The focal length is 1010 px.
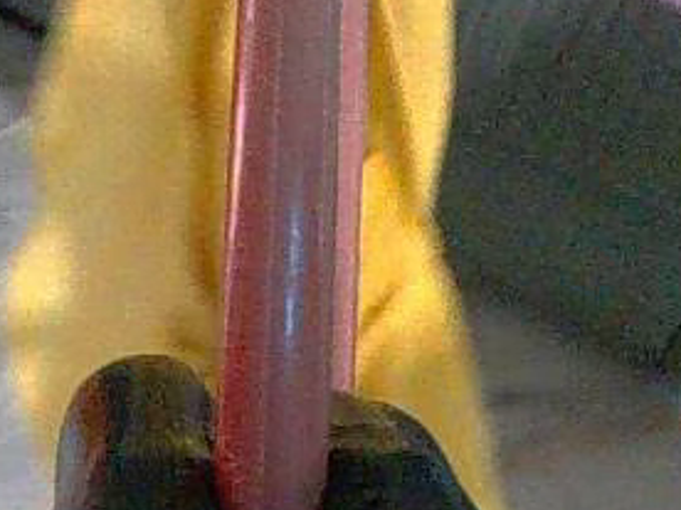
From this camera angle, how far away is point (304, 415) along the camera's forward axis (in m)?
0.071

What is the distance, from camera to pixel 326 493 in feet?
0.233

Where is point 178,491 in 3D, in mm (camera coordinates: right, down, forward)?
(-11, 16, 67)

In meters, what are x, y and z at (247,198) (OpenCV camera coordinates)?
(-0.007, -0.004, 0.078)

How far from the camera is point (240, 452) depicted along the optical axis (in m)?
0.070

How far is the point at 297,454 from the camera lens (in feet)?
0.231

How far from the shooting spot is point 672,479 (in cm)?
96.3

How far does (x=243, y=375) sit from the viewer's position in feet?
0.237

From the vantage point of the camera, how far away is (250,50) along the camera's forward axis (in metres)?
0.083

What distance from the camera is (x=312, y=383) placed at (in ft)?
0.237

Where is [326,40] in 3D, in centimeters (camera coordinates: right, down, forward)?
(-0.1, -1.7, 8.3)

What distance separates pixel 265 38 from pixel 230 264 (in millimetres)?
19

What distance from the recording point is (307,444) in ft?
0.233
